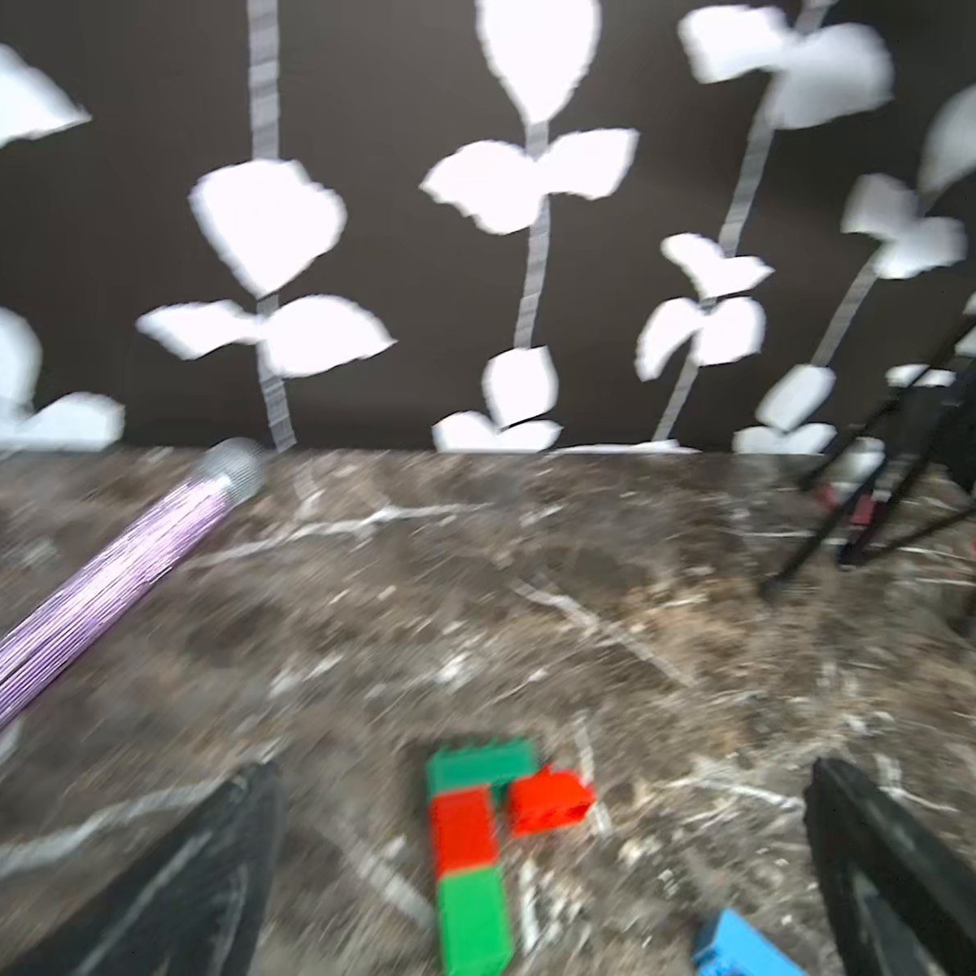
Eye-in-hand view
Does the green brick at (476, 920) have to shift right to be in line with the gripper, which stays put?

yep

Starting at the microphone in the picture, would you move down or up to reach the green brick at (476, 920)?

down

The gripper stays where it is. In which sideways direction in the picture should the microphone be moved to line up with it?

right

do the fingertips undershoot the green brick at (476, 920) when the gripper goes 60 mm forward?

yep

